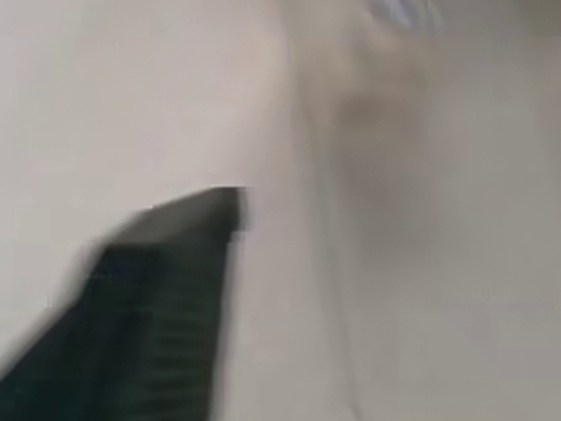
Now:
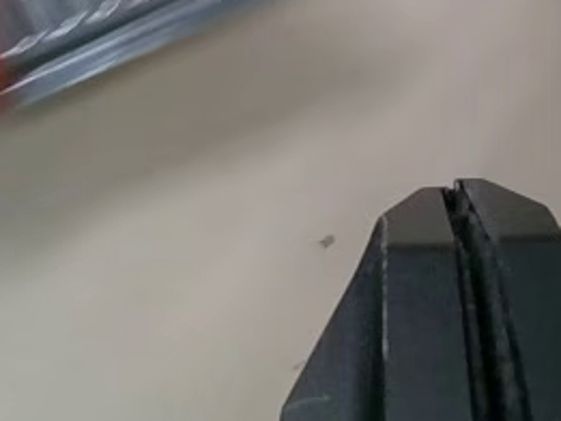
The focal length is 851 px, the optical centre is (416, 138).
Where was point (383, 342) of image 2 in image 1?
on the gripper
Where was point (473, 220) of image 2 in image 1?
on the gripper
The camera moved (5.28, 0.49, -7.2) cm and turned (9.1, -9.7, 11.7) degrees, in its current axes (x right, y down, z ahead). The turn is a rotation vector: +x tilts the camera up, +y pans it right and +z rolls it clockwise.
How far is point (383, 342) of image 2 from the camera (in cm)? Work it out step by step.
Same point in image 1: it moves with the camera, so can't triangulate
Depth ≈ 6.7 cm
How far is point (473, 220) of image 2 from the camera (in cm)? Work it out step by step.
Same point in image 1: it moves with the camera, so can't triangulate
Depth ≈ 8.4 cm
